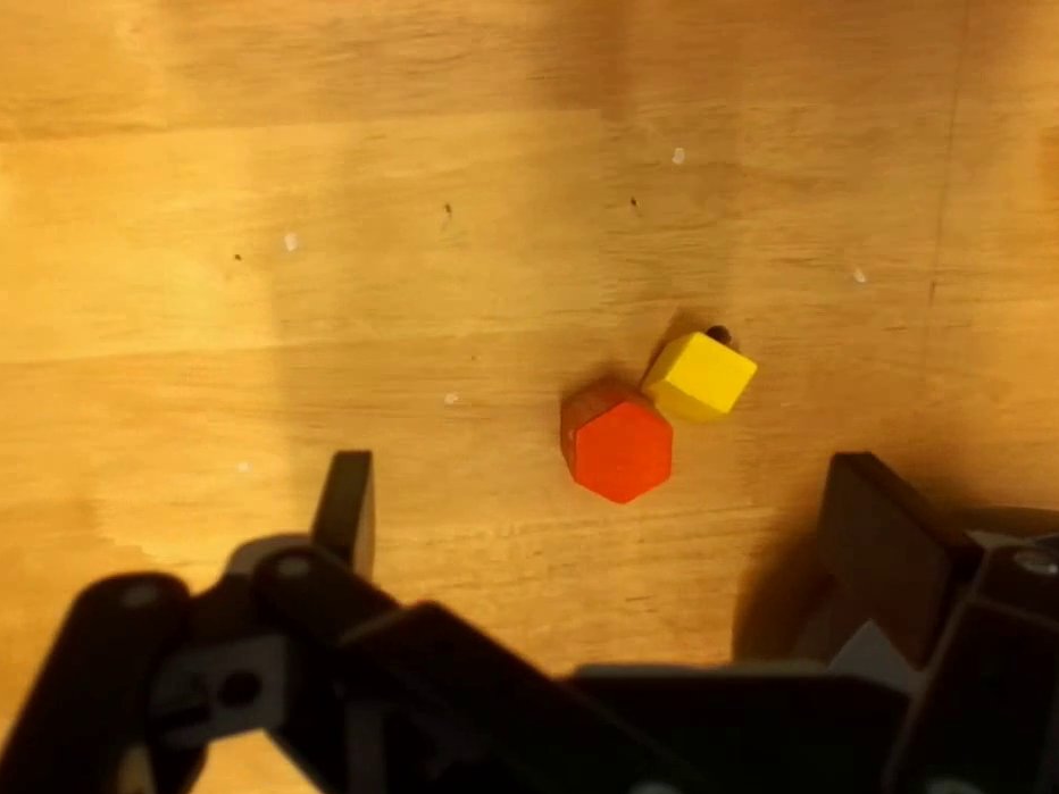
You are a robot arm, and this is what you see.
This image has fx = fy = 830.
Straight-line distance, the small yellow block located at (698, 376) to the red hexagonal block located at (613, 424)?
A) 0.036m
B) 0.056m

A

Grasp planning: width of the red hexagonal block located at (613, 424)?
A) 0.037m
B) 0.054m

A

